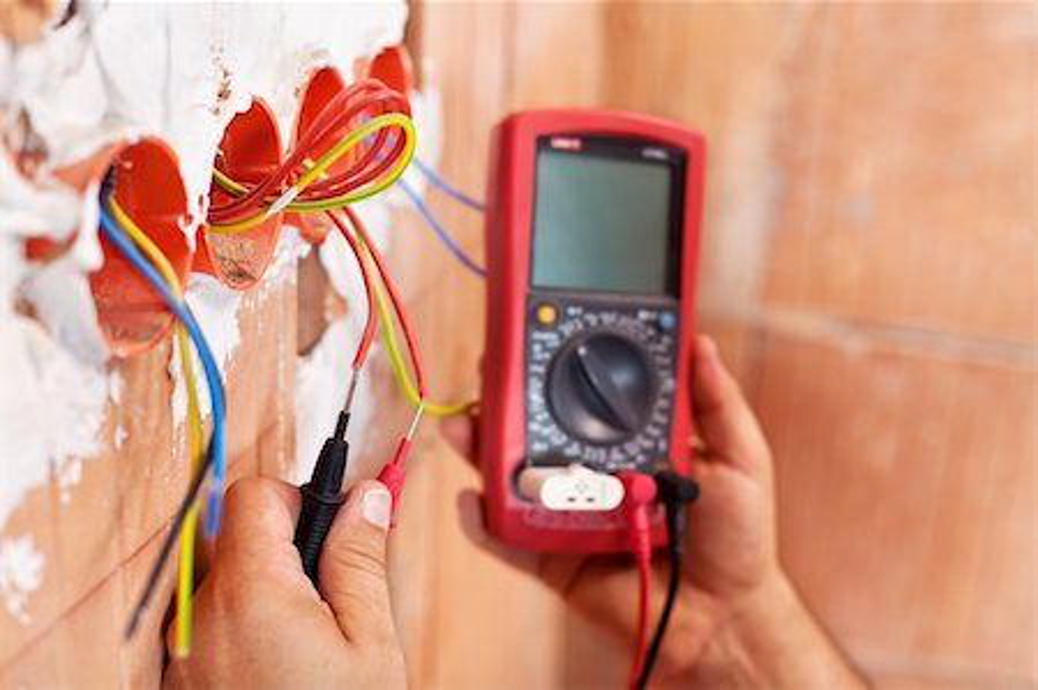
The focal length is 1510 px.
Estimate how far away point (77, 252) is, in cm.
49.4
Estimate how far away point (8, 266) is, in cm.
49.1
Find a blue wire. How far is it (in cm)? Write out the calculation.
Position in the image: (201, 356)
Edge pixels: (102, 204), (217, 531)
Size in the image = sqrt((217 - 102)^2 + (531 - 204)^2) = 347 px
Real size ≈ 12.0 cm
Depth = focal length * real size / size in the image = 1510 * 12.0 / 347 = 52.2 cm
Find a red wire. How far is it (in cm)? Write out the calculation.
Position in the image: (393, 298)
Edge pixels: (347, 206), (423, 398)
Size in the image = sqrt((423 - 347)^2 + (398 - 206)^2) = 206 px
Real size ≈ 9.9 cm
Depth = focal length * real size / size in the image = 1510 * 9.9 / 206 = 72.6 cm
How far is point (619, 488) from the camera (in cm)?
89.6
